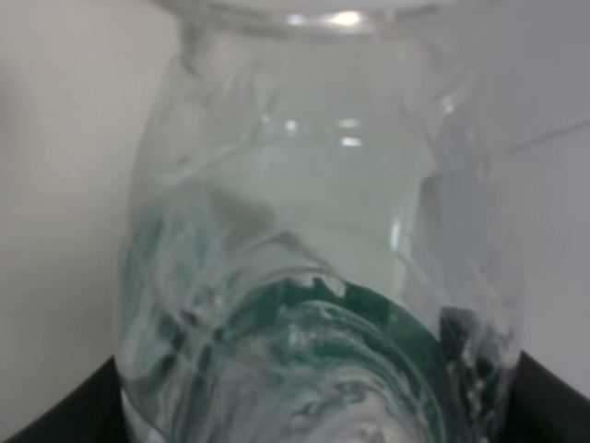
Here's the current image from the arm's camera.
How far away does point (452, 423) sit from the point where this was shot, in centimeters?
Approximately 11.1 cm.
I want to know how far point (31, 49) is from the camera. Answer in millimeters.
Roughly 283 mm.
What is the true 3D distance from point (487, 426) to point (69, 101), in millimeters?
~265 mm
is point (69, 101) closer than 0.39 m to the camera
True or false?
true
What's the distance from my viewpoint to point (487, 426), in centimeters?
It's roughly 9.4 cm from the lens.
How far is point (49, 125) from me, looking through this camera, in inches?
11.1 in or so.
